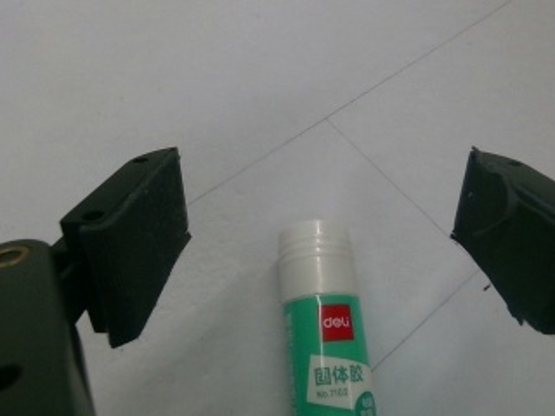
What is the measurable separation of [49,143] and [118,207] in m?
0.122

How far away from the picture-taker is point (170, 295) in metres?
0.138

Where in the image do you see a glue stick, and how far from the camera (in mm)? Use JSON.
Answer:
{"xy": [323, 319], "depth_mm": 108}

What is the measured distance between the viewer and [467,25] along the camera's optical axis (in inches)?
7.88

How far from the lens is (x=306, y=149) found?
6.51 inches

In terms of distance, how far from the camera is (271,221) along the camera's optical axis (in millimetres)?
150

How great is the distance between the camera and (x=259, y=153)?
0.165m

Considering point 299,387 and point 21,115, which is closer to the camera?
point 299,387

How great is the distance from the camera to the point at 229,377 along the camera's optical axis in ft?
0.409

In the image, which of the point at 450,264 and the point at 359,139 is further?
the point at 359,139

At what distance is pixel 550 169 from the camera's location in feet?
0.516

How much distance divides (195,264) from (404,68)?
139mm

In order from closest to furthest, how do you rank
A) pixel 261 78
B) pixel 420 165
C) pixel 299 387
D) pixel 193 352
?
pixel 299 387
pixel 193 352
pixel 420 165
pixel 261 78

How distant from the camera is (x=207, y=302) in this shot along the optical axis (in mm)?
136

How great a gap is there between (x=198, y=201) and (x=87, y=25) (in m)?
0.130

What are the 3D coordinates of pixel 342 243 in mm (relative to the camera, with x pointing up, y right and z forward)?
(-11, 21, 120)

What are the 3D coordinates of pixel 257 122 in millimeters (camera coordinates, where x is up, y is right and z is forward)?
(39, -9, 173)
